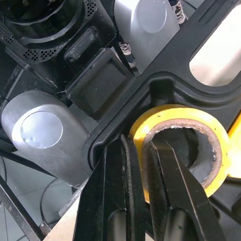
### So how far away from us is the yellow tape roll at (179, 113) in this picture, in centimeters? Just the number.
8.7

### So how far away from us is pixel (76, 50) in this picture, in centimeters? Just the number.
22.6

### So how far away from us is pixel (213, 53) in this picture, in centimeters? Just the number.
13.7

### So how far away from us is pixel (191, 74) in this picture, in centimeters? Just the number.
10.7

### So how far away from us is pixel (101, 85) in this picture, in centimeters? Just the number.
10.3

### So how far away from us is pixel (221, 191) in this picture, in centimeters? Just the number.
10.5

